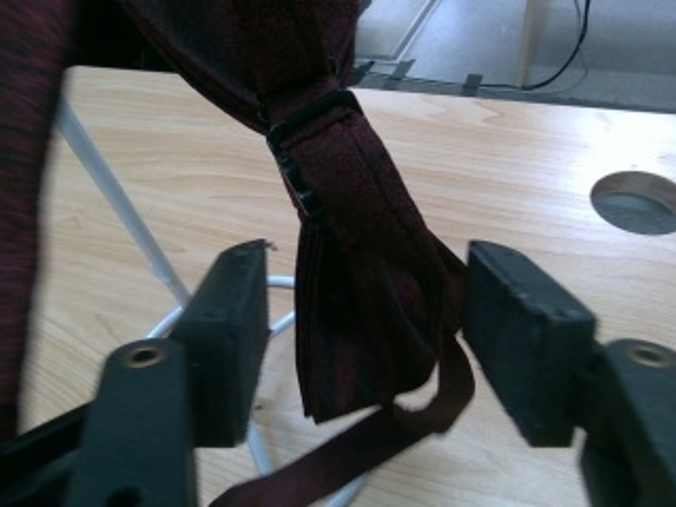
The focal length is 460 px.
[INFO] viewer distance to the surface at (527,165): 0.29 m
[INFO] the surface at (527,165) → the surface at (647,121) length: 0.09 m
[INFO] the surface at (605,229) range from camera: 0.25 m
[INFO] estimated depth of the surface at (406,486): 0.18 m
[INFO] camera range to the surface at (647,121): 0.29 m
